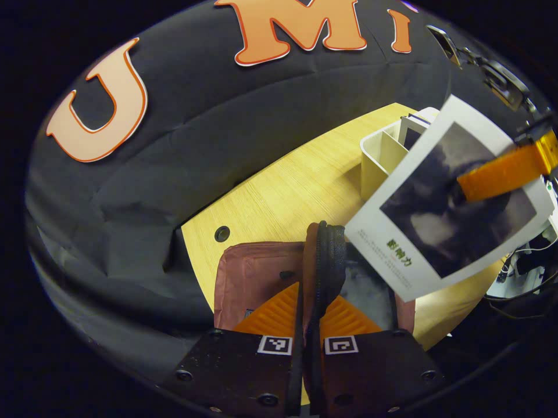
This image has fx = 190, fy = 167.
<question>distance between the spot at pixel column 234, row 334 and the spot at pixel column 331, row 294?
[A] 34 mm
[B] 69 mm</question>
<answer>B</answer>
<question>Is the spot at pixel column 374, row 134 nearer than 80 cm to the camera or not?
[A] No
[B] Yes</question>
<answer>B</answer>
